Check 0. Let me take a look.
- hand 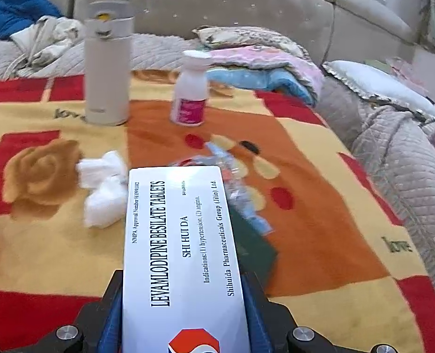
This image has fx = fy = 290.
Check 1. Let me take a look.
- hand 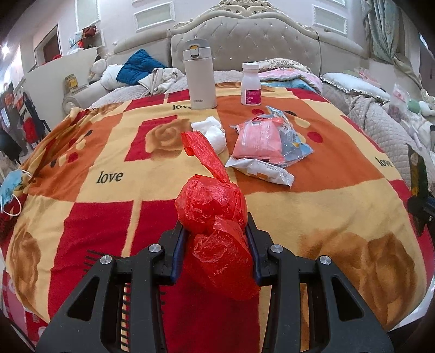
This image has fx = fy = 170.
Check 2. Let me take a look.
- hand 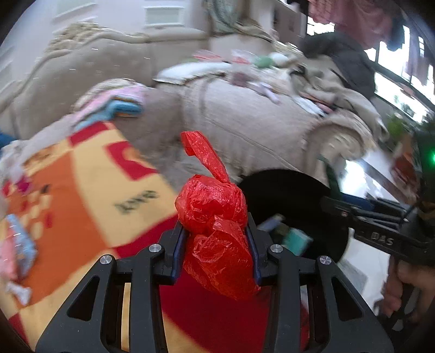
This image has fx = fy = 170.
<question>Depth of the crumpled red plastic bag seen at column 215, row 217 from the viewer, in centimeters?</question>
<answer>9.1 cm.</answer>
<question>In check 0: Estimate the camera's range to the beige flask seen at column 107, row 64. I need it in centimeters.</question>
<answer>32.7 cm.</answer>
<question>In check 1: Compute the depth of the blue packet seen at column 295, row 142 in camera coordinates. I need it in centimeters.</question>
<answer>22.1 cm.</answer>
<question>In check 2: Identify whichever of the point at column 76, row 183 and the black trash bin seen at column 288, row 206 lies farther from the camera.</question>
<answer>The black trash bin seen at column 288, row 206.</answer>
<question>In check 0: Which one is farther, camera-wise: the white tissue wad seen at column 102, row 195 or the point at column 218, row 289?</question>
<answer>The white tissue wad seen at column 102, row 195.</answer>
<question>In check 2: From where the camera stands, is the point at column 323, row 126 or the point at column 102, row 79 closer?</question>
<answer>The point at column 323, row 126.</answer>
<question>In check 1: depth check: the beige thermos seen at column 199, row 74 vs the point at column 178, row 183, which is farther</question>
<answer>The beige thermos seen at column 199, row 74.</answer>
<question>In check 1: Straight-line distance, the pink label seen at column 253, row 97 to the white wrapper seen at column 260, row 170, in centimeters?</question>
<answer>24.3 cm.</answer>
